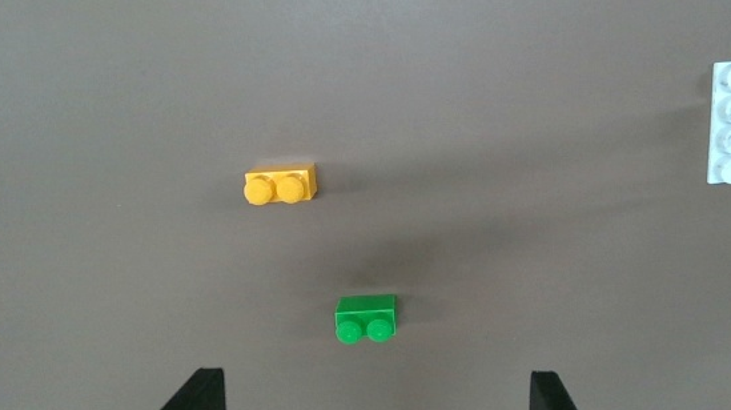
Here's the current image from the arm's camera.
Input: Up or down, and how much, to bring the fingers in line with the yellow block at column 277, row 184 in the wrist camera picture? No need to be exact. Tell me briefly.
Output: 3 centimeters up in the wrist view.
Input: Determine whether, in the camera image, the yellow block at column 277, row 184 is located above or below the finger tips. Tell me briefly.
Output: In the camera image, the yellow block at column 277, row 184 is above the finger tips.
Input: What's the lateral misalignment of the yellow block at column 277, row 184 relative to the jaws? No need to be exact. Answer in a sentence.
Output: It's 12 centimeters left.
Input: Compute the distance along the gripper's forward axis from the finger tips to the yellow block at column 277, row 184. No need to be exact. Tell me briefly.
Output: 34 centimeters.
